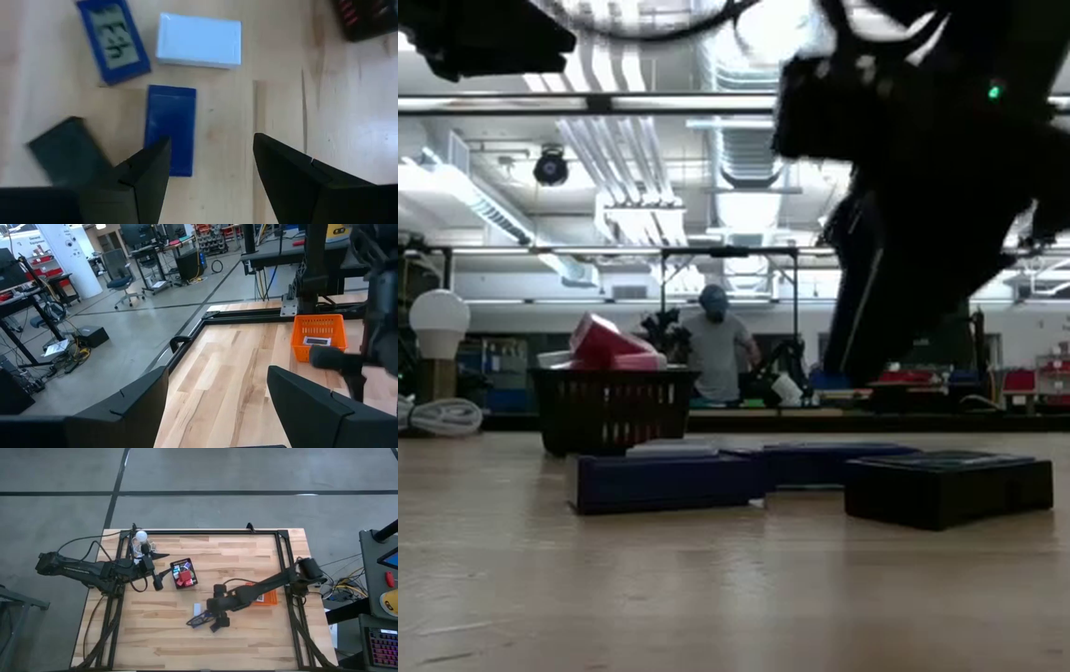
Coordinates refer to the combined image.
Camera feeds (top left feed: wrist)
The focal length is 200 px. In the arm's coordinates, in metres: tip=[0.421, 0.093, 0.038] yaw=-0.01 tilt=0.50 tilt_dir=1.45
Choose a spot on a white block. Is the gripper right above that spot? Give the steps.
White block: pixel (199, 40)
Spot straight below the gripper: (208, 144)
Gap right in the picture ≈ -0.009 m
Gap up in the picture ≈ 0.075 m
Picture right, in the arm's axes = (cos(yaw), sin(yaw)) = (cos(-0.01), sin(-0.01)) = (1.000, -0.010)
Picture up, in the arm's axes = (-sin(yaw), cos(yaw)) = (0.010, 1.000)
Move = gap right × picture right + gap up × picture up = -0.009 × (1.000, -0.010) + 0.075 × (0.010, 1.000) = (-0.008, 0.075) m
Target = tip + move = (0.421, 0.093) + (-0.008, 0.075) = (0.413, 0.168) m
Length of the move = √((-0.008)² + 0.075²) = 0.075 m
Lined up (within 0.02 m)? 0.075 ≥ 0.02, so no
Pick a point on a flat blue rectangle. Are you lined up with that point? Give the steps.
Flat blue rectangle: pixel (170, 130)
Spot straight below the gripper: (208, 144)
Gap right in the picture ≈ -0.028 m
Gap up in the picture ≈ 0.010 m
Picture right, in the arm's axes = (cos(yaw), sin(yaw)) = (cos(-0.01), sin(-0.01)) = (1.000, -0.010)
Picture up, in the arm's axes = (-sin(yaw), cos(yaw)) = (0.010, 1.000)
Move = gap right × picture right + gap up × picture up = -0.028 × (1.000, -0.010) + 0.010 × (0.010, 1.000) = (-0.028, 0.010) m
Target = tip + move = (0.421, 0.093) + (-0.028, 0.010) = (0.393, 0.103) m
Length of the move = √((-0.028)² + 0.010²) = 0.030 m
Lined up (within 0.02 m)? 0.030 ≥ 0.02, so no
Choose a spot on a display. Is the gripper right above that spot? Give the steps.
Display: pixel (113, 38)
Spot straight below the gripper: (208, 144)
Gap right in the picture ≈ -0.070 m
Gap up in the picture ≈ 0.074 m
Picture right, in the arm's axes = (cos(yaw), sin(yaw)) = (cos(-0.01), sin(-0.01)) = (1.000, -0.010)
Picture up, in the arm's axes = (-sin(yaw), cos(yaw)) = (0.010, 1.000)
Move = gap right × picture right + gap up × picture up = -0.070 × (1.000, -0.010) + 0.074 × (0.010, 1.000) = (-0.069, 0.075) m
Target = tip + move = (0.421, 0.093) + (-0.069, 0.075) = (0.352, 0.168) m
Length of the move = √((-0.069)² + 0.075²) = 0.102 m
Lined up (within 0.02 m)? 0.102 ≥ 0.02, so no
